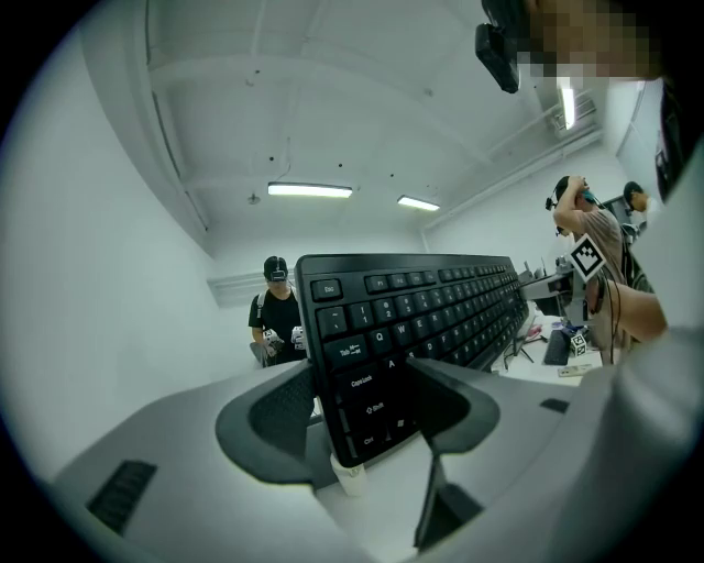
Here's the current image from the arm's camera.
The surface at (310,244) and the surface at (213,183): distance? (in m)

I get 2.200 m.

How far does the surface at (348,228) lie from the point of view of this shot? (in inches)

Somewhere near 146.9 in.

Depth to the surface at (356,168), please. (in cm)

Roughly 261.7 cm.

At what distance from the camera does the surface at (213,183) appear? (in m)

Close to 2.162 m.

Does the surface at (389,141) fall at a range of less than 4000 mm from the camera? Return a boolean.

True

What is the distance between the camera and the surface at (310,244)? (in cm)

Close to 334.3 cm.

